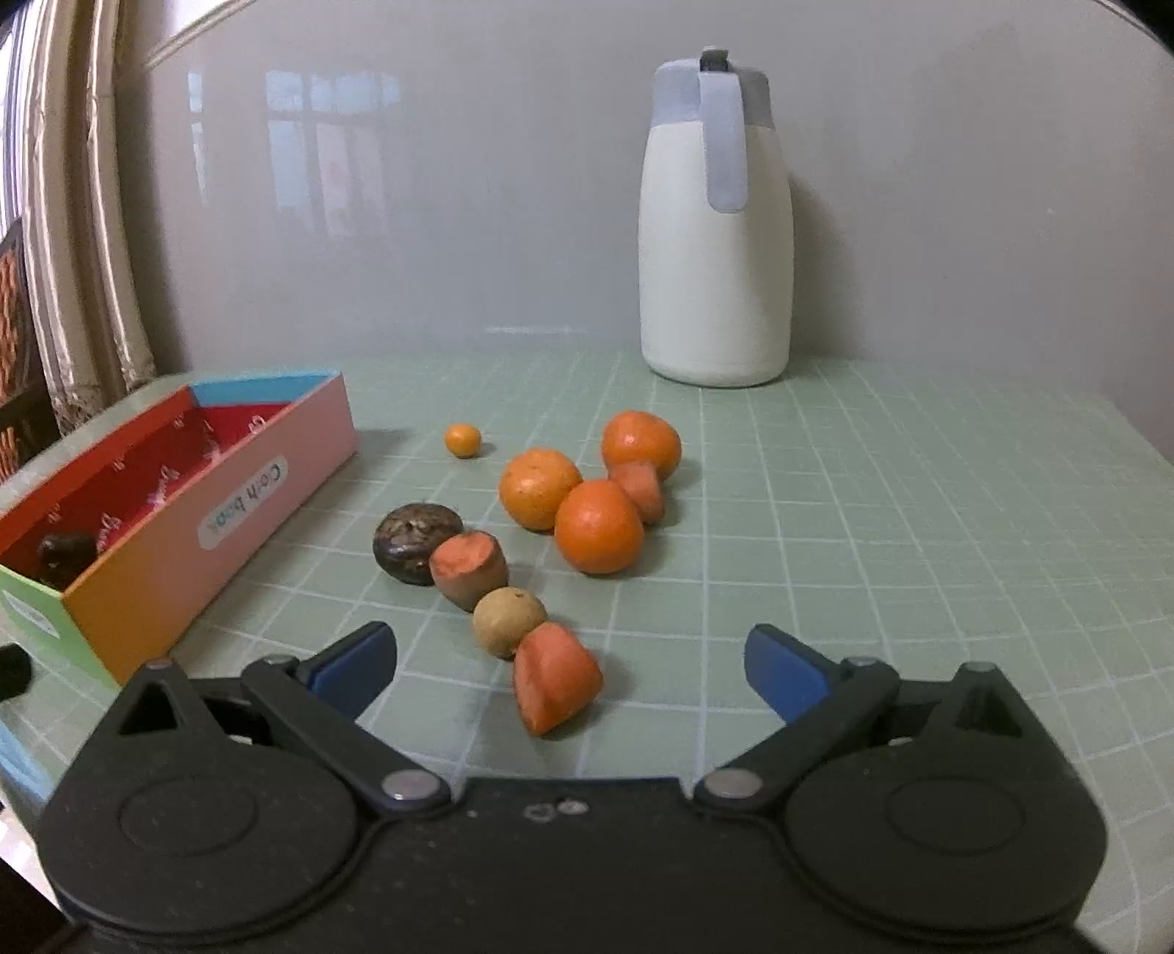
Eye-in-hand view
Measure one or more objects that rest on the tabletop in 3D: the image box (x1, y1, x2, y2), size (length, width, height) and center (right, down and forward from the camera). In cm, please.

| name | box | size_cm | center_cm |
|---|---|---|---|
| orange carrot chunk | [514, 622, 603, 736] | [2.6, 2.3, 2.9] | [-1.1, 6.7, 16.4] |

